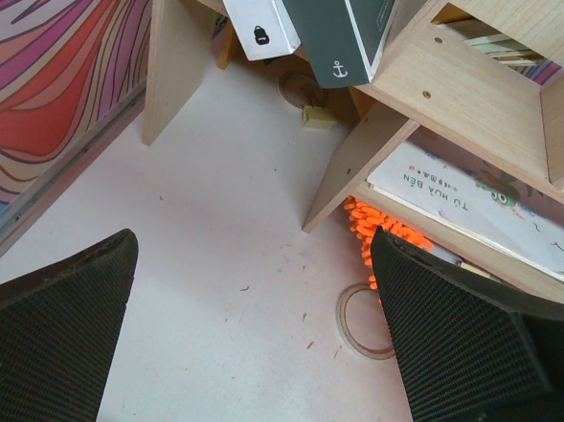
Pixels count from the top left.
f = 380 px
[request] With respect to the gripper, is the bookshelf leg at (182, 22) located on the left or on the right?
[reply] left
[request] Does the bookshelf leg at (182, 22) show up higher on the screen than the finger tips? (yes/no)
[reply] yes
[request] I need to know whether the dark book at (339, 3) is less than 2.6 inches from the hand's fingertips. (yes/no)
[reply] no
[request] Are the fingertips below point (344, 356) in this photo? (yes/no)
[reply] no
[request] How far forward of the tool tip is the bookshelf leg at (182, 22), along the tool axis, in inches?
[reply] 11.9 inches
